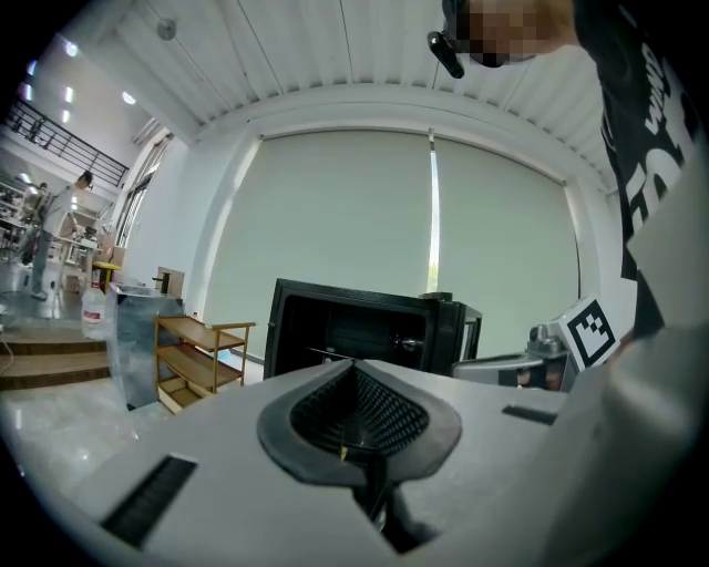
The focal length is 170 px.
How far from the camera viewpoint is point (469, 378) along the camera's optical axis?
15.1 cm

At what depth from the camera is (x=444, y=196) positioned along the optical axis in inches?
44.33

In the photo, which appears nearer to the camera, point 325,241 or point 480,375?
point 480,375

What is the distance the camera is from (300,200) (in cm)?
124.5

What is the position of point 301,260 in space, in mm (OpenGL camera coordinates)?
(-374, 144, -1171)

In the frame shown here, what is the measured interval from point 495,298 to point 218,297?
7.174 ft

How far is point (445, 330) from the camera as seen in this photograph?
0.27 metres

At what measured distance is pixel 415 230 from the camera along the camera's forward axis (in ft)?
3.66

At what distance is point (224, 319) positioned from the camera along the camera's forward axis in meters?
1.18

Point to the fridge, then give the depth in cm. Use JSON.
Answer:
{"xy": [366, 327], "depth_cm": 64.5}

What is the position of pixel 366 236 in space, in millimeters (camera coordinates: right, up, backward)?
(86, 311, -1146)

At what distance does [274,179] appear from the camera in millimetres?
1316

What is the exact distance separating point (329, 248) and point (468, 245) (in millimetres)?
999

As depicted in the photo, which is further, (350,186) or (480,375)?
(350,186)

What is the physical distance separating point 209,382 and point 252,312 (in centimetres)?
58.0

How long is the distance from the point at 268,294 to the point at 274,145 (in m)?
1.58

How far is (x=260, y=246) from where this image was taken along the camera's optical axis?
1226 mm
